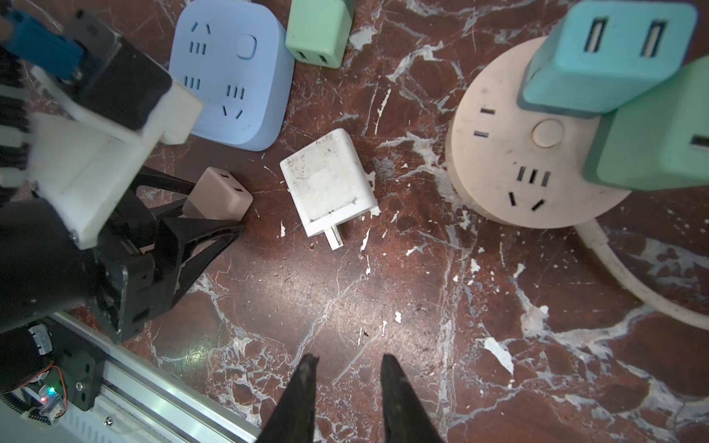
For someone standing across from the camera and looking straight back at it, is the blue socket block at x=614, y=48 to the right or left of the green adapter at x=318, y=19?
left

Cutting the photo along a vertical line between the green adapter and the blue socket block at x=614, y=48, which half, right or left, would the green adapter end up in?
left

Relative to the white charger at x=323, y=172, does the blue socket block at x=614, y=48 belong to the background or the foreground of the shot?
the foreground

